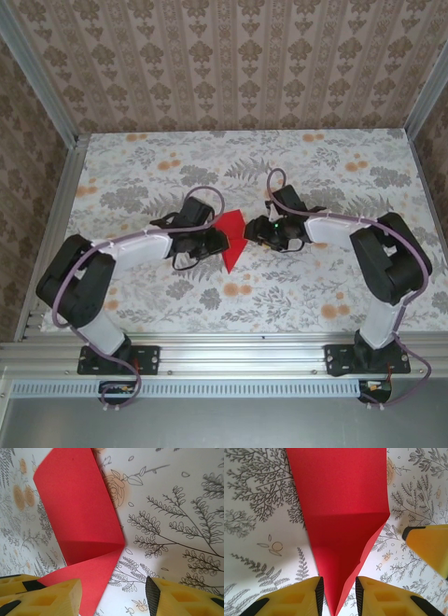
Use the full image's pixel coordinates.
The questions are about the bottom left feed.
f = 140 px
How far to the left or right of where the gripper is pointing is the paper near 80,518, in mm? Maybe 32 millimetres to the left.
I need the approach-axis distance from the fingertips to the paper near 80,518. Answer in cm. 5.5 centimetres along the approach axis.
